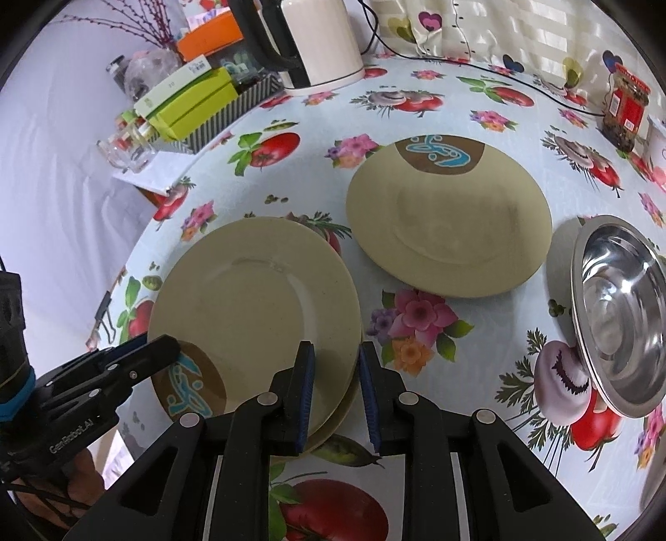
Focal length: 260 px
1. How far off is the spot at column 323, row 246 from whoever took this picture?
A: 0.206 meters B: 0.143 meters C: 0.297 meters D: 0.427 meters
B
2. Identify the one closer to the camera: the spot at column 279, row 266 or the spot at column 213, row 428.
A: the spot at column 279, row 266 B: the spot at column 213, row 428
B
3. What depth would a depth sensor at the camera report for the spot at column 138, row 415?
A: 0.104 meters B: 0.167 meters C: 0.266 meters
B
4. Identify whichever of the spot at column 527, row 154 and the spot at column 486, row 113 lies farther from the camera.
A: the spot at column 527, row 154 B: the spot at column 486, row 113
B
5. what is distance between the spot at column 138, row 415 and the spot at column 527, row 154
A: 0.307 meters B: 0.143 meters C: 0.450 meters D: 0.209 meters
C
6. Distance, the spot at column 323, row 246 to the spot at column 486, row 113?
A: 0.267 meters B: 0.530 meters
A
